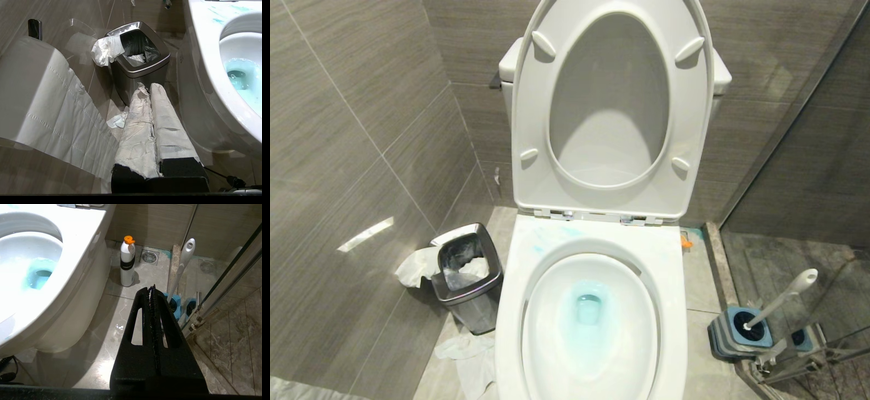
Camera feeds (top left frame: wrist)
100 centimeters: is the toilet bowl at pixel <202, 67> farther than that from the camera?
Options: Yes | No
No
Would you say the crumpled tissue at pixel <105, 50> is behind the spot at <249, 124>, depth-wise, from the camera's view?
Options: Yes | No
Yes
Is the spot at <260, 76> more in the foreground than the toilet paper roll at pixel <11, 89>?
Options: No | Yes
No
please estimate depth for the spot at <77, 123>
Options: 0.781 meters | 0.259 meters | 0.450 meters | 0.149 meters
0.259 meters
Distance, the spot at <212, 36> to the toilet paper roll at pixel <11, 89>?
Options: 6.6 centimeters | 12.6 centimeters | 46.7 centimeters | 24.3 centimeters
46.7 centimeters
